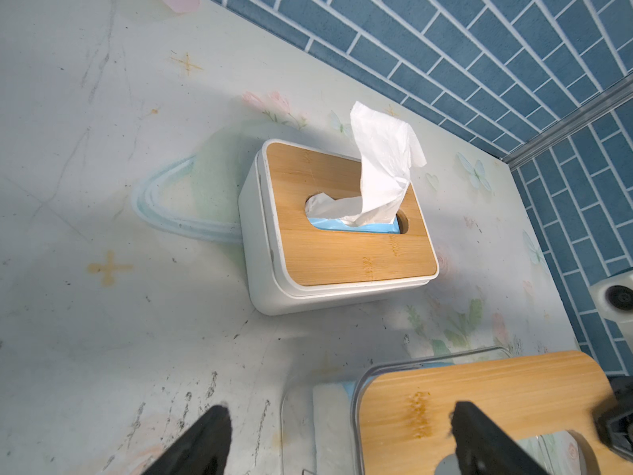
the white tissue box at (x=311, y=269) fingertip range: 10.8 cm.
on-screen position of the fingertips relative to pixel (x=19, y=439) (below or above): Above.
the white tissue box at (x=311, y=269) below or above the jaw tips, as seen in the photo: Above.
